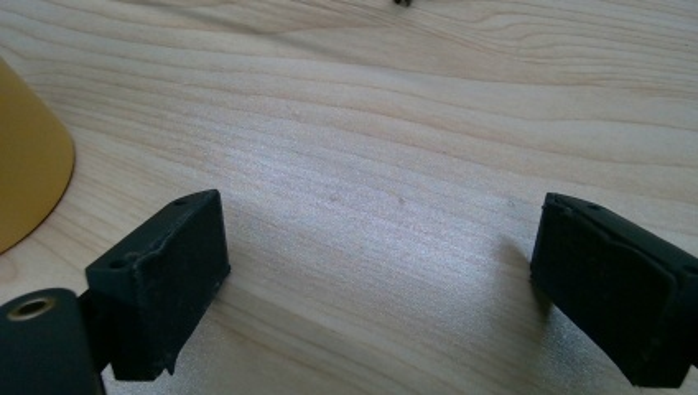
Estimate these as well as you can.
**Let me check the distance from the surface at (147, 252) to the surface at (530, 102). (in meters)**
About 0.125 m.

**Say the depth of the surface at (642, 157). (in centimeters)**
Estimated at 11.6 cm.

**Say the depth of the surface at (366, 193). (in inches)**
Maybe 4.3 in.

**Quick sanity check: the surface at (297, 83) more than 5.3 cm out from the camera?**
yep

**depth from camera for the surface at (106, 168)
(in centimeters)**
Depth: 11.3 cm.

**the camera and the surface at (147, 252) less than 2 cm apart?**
nope

